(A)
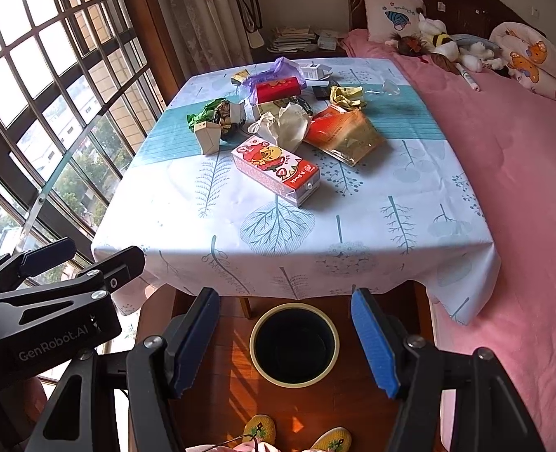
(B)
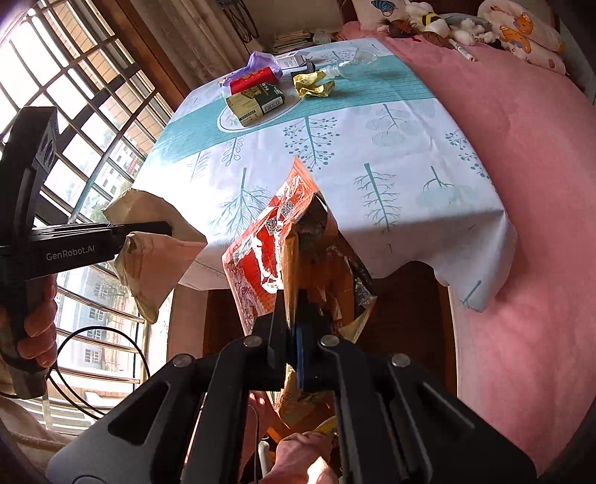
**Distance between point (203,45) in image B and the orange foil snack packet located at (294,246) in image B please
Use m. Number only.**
1.241

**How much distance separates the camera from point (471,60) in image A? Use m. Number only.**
0.806

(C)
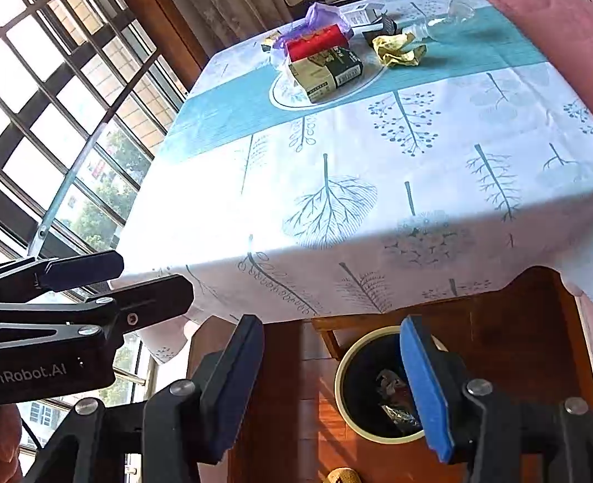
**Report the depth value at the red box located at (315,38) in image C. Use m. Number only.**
0.469

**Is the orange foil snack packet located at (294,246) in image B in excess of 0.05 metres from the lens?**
Yes.

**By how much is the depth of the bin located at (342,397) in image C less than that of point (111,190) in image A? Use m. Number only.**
0.101

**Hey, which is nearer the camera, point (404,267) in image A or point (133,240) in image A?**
point (404,267) in image A

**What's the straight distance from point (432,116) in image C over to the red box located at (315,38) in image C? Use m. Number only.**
0.253

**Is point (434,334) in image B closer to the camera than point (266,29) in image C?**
Yes.

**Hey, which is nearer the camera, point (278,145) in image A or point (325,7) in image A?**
point (278,145) in image A

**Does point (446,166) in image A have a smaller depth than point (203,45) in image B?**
Yes.

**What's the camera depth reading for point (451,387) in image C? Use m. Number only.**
0.078

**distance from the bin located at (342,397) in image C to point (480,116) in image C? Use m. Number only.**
0.558

